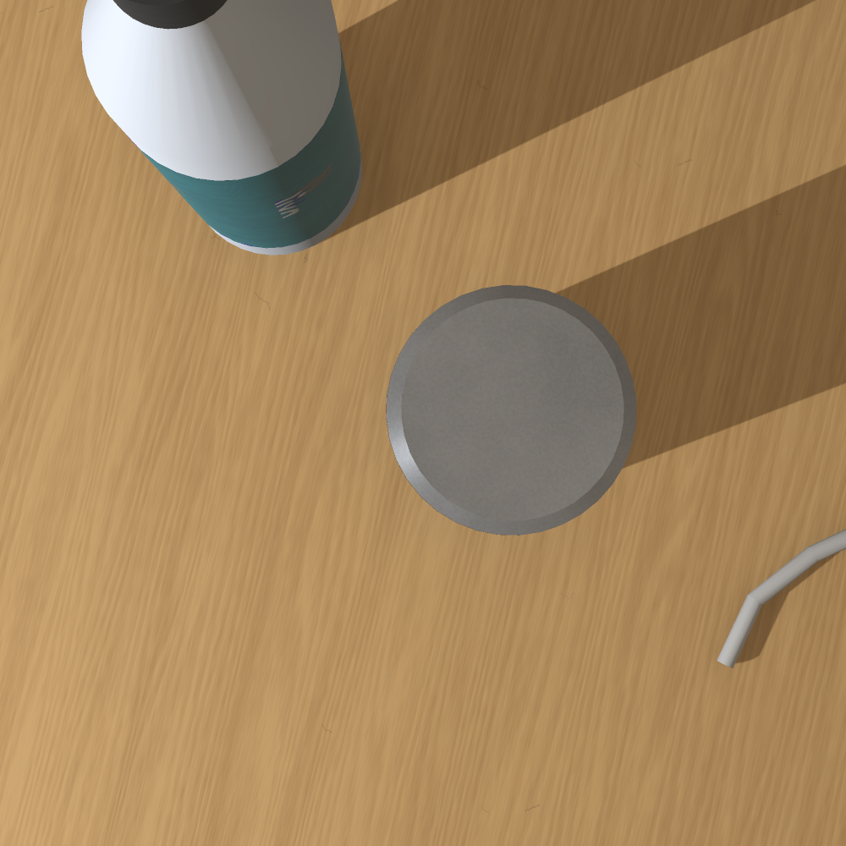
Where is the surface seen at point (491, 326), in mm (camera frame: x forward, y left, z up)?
(308, -18, 25)

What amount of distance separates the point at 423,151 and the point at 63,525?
18.9 cm

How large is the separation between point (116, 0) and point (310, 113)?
0.065m

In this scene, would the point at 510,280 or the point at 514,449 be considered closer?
the point at 514,449

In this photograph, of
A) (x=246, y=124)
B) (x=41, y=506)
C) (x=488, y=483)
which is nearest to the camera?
(x=246, y=124)

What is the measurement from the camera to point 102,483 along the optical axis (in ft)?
1.406

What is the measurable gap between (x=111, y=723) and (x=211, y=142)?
0.231 meters

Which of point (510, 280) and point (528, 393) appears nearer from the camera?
point (528, 393)

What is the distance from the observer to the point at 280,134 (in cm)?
29.5

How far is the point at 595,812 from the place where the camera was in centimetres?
42.6

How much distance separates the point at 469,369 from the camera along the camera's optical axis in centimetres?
30.8

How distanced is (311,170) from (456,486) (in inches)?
4.05

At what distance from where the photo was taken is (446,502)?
30.8 cm

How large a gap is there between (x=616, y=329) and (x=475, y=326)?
135mm

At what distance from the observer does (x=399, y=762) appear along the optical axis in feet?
1.398

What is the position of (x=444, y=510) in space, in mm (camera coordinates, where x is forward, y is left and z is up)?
(310, -6, -23)

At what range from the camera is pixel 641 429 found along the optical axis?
0.430 m

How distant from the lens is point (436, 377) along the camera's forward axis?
0.308 m

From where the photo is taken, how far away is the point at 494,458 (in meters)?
0.307

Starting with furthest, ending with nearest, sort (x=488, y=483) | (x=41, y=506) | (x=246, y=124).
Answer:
1. (x=41, y=506)
2. (x=488, y=483)
3. (x=246, y=124)

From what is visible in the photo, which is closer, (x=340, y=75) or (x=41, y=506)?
(x=340, y=75)

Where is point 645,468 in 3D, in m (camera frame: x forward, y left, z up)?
(0.429, -0.081, -0.016)

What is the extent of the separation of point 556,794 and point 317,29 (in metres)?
0.277
